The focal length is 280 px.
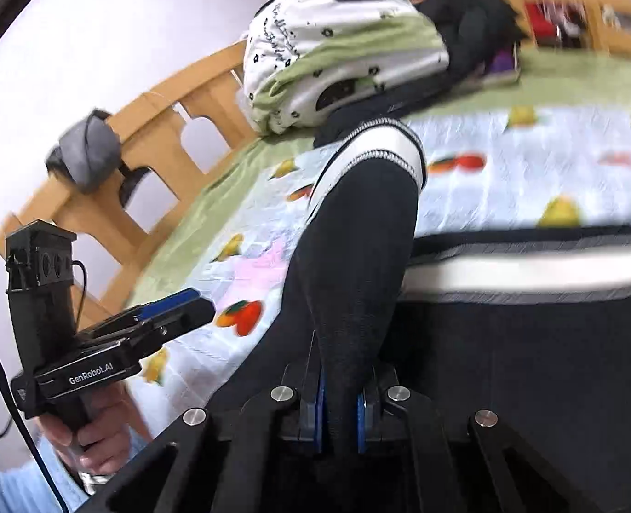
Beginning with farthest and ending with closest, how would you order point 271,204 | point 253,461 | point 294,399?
point 271,204 → point 294,399 → point 253,461

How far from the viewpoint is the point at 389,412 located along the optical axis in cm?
7.1

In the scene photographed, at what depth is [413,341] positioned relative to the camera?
0.201 metres

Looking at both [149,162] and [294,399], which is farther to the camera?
[149,162]

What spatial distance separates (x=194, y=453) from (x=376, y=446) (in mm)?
46

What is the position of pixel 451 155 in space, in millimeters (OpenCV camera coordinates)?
(188, -144, 348)

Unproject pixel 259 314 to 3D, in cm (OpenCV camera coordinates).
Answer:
(-6.7, 6.8, 32.7)

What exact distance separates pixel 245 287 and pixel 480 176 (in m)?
0.336

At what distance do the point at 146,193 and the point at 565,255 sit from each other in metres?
0.880

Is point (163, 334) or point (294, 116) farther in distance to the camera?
point (294, 116)

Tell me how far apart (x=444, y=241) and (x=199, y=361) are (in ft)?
1.027

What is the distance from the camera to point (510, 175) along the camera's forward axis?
0.266m

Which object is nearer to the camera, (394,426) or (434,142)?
(394,426)

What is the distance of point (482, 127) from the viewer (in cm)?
36.3

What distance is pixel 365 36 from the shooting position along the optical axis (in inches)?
17.83

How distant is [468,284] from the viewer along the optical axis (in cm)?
20.6

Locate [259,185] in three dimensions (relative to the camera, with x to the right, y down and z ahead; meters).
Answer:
(-0.129, -0.162, 0.629)

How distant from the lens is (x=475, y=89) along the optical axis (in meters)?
0.484

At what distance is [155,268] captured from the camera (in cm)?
61.7

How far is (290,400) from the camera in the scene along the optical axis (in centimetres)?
7.3

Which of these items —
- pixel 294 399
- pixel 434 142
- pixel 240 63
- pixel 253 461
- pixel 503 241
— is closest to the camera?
pixel 253 461

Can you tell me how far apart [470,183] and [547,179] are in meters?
0.098

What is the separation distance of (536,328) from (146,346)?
25.3 cm
